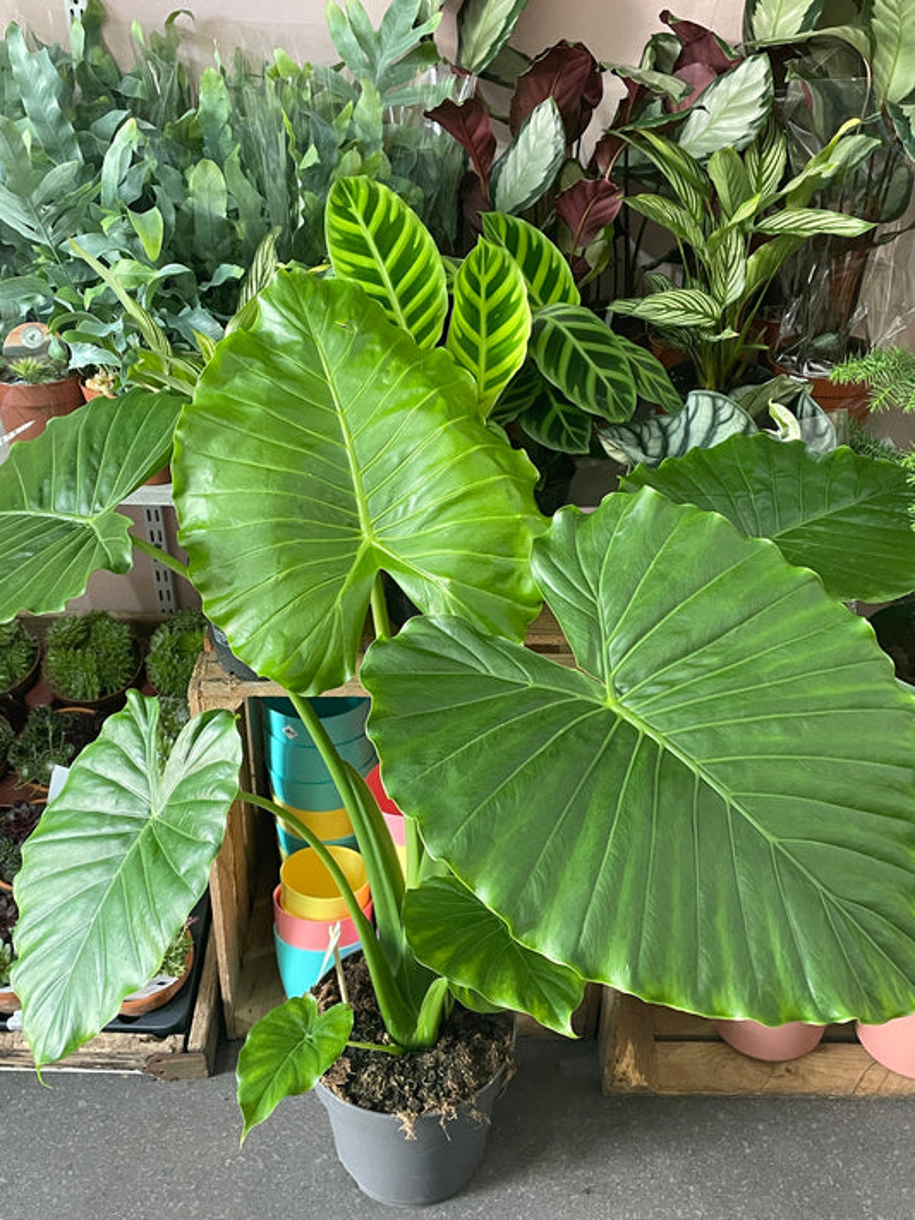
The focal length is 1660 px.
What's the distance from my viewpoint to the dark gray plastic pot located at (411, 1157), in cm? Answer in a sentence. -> Looking through the camera, the dark gray plastic pot located at (411, 1157) is about 162.8 cm away.
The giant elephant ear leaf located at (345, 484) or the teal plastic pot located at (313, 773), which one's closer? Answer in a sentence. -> The nearer to the camera, of the teal plastic pot located at (313, 773) and the giant elephant ear leaf located at (345, 484), is the giant elephant ear leaf.
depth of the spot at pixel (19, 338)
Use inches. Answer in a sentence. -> In camera coordinates, the spot at pixel (19, 338) has a depth of 63.0 in.
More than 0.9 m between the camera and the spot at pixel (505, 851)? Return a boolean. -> True
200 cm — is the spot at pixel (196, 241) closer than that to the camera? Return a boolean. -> True
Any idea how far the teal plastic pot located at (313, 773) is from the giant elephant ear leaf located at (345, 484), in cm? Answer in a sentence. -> The distance of the teal plastic pot located at (313, 773) from the giant elephant ear leaf located at (345, 484) is about 52.8 cm.
